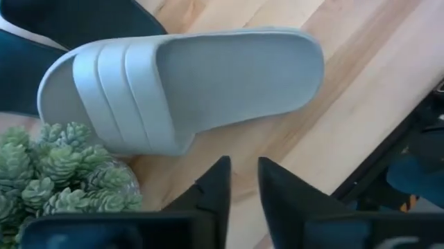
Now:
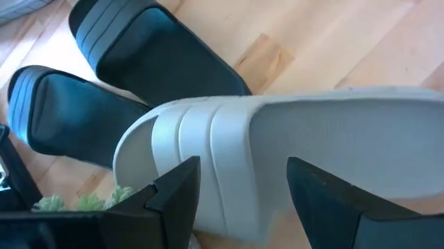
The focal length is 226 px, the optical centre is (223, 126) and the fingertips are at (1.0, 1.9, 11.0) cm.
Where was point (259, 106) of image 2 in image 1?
[166, 38]
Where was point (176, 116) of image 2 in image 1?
[94, 52]
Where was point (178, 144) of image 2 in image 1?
[99, 75]
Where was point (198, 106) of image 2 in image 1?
[112, 43]
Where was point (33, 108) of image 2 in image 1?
out of view
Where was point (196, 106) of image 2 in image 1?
[111, 43]
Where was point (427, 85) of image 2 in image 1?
[304, 28]
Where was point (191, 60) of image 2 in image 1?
[109, 5]
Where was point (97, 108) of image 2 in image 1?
[10, 55]
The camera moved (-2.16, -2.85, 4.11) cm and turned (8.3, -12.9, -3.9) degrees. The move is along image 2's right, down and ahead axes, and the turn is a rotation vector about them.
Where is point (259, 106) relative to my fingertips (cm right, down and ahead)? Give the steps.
Match in image 1: (166, 38)
Lens distortion: small
With the camera's turn undone = (166, 38) rotated by (-8.3, 12.9, 3.9) degrees = (224, 74)
Parallax in x = 224 − 259 = -35 px
Pixels from centre = 224 − 223 = 1 px
Depth = (focal length × move right − pixels from centre × move ahead) ÷ parallax = (226 × (-2.16) − 1 × 4.11) ÷ (-35) = (-488.16 − 4.11) ÷ (-35) = -492.27 ÷ (-35) = 14.1 cm
Right of the camera = (x − centre x) × depth ÷ focal length = (259 − 223) × 14.1 ÷ 226 = 2.2 cm
Down from the camera = (y − centre y) × depth ÷ focal length = (106 − 126) × 14.1 ÷ 226 = -1.2 cm
From the fingertips = (right, down, depth) − fingertips = (2.2, -1.2, 14.1) − (1.0, 1.9, 11.0) = (1.2, -3.1, 3.1) cm
Between the fingers? no
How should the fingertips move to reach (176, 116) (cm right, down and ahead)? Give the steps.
Match in image 1: (94, 52)
Lens distortion: small
With the camera's turn undone = (94, 52) rotated by (-8.3, 12.9, 3.9) degrees = (161, 86)
Parallax in y = 86 − 116 = -30 px
Pixels from centre = 86 − 126 = -40 px
Depth = (focal length × move down − pixels from centre × move ahead) ÷ parallax = (226 × (-2.85) − (-40) × 4.11) ÷ (-30) = (-644.1 − (-164.4)) ÷ (-30) = -479.7 ÷ (-30) = 16.0 cm
Right of the camera = (x − centre x) × depth ÷ focal length = (176 − 223) × 16.0 ÷ 226 = -3.3 cm
Down from the camera = (y − centre y) × depth ÷ focal length = (116 − 126) × 16.0 ÷ 226 = -0.7 cm
From the fingertips = (right, down, depth) − fingertips = (-3.3, -0.7, 16.0) − (1.0, 1.9, 11.0) = (-4.3, -2.6, 5.0) cm
Between the fingers? no
